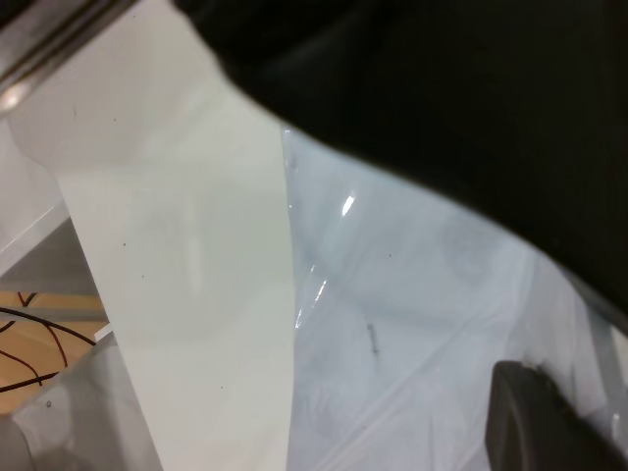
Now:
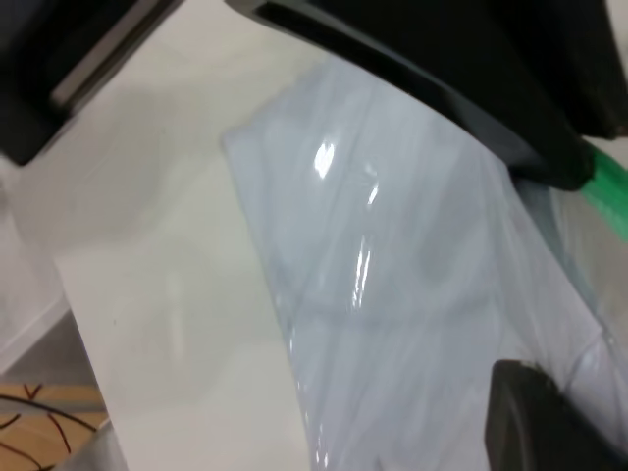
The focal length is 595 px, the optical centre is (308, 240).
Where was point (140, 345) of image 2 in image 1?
[153, 274]
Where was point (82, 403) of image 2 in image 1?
[81, 313]
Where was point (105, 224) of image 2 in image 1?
[113, 134]
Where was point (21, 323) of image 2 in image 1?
[16, 229]
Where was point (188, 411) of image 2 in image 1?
[206, 350]
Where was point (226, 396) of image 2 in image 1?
[248, 338]
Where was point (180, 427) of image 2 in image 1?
[195, 366]
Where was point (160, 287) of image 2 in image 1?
[176, 212]
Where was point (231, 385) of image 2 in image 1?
[254, 326]
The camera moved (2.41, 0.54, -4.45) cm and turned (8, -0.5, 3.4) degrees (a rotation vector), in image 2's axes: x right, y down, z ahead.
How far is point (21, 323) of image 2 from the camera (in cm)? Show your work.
In image 1: (16, 229)
Lens distortion: small
Without the rotation = (16, 229) rotated by (-8, 0.5, -3.4) degrees = (22, 330)
Shift in y = 330 - 323 = 7 px, too small to triangulate
Depth by eye ≈ 99.1 cm
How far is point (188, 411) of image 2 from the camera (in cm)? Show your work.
In image 1: (206, 350)
Lens distortion: small
Without the rotation = (206, 350) rotated by (-8, 0.5, -3.4) degrees = (217, 445)
Shift in y = 445 - 411 = 34 px
Pixels from centre = 445 - 240 = 205 px
Depth = (focal length × move down - pixels from centre × move ahead) / shift = (595 × 0.54 - 205 × (-4.45)) / 34 = (321.3 - (-912.25)) / 34 = 1233.55 / 34 = 36.3 cm
